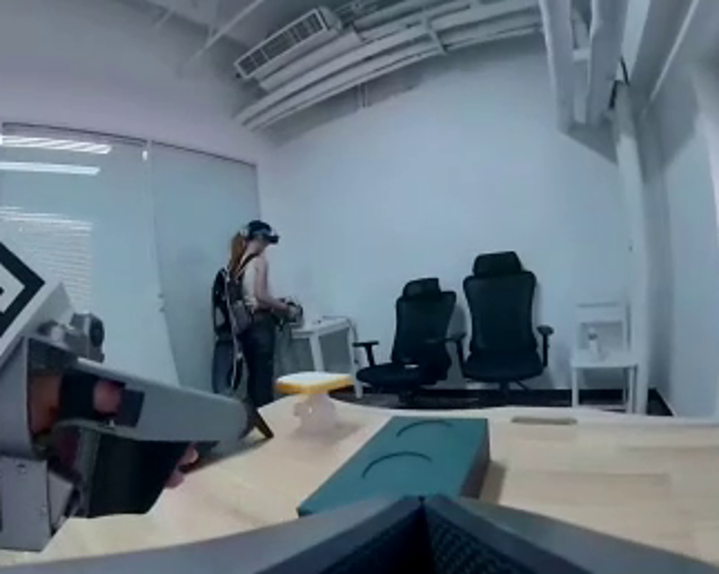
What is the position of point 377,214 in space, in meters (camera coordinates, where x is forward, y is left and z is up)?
(2.891, -0.144, 0.622)

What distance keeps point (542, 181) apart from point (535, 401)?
162.3cm

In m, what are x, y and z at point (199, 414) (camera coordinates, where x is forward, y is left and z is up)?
(0.182, 0.095, -0.071)

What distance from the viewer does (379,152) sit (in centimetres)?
287.1

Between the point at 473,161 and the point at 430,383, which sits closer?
the point at 430,383

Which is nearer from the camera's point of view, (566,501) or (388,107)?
(566,501)

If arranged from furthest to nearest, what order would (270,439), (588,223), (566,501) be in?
(588,223), (270,439), (566,501)

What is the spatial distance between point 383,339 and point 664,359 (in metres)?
2.197

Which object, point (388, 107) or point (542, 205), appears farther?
point (388, 107)

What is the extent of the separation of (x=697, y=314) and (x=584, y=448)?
140.2 cm

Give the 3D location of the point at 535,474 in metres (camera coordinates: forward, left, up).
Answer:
(0.360, -0.227, -0.249)

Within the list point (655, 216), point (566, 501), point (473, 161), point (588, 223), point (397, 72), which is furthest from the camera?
point (397, 72)

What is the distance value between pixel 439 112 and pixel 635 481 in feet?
9.348

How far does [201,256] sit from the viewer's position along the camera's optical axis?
2906mm

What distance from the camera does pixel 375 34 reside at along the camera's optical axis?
2271mm

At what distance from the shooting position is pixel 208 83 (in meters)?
2.943

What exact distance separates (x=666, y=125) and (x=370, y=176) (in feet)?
7.279

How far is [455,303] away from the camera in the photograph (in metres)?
2.395

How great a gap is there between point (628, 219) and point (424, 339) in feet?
5.225

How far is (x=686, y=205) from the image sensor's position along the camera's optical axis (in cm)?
114.2

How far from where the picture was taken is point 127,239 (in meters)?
2.415

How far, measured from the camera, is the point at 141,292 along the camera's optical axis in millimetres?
2472

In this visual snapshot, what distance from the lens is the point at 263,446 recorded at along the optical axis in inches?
24.44
